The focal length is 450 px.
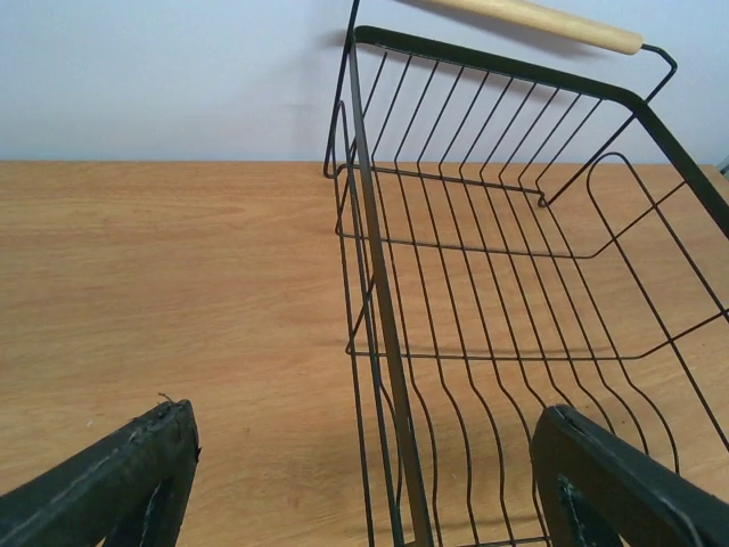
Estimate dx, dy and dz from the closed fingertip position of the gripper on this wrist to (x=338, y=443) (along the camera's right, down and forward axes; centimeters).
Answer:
(-1.7, 9.3, 22.9)

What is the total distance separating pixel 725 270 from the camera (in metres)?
0.576

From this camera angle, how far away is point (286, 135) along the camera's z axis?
0.459 metres

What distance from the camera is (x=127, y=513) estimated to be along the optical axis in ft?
0.228

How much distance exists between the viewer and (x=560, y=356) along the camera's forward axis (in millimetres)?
423

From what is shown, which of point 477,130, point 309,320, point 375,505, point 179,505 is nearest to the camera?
point 179,505

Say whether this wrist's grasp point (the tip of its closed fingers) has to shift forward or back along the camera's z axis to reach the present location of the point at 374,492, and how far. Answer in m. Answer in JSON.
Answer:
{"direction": "forward", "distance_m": 0.216}

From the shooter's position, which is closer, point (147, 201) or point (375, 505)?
point (375, 505)

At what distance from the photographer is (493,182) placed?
554mm

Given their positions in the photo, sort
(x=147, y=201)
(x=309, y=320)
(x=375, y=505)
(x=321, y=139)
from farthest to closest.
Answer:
(x=321, y=139) → (x=147, y=201) → (x=309, y=320) → (x=375, y=505)

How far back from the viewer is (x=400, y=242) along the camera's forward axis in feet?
1.485

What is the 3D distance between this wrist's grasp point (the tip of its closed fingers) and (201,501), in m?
0.240

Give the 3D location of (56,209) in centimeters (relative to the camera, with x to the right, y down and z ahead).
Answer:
(-25.8, -5.2, 37.5)

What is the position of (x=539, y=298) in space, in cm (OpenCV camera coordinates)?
(18.5, 2.9, 46.1)

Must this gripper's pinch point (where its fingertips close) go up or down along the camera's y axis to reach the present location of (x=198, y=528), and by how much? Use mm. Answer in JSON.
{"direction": "down", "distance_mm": 125}

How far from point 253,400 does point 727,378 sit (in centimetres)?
48.3

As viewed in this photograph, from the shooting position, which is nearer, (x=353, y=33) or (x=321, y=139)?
(x=353, y=33)

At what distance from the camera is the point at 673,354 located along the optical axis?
0.464 m

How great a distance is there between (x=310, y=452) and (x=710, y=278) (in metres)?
0.548

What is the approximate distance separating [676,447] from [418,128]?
1.309ft

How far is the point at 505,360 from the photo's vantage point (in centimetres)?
40.3

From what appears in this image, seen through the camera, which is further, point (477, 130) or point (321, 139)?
point (477, 130)

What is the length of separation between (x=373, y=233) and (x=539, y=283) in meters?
0.293

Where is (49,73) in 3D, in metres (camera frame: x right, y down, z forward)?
(-0.241, -0.152, 0.342)

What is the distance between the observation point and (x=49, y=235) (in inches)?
14.16

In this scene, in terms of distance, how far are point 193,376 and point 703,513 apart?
321mm

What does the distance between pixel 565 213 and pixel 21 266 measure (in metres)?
0.566
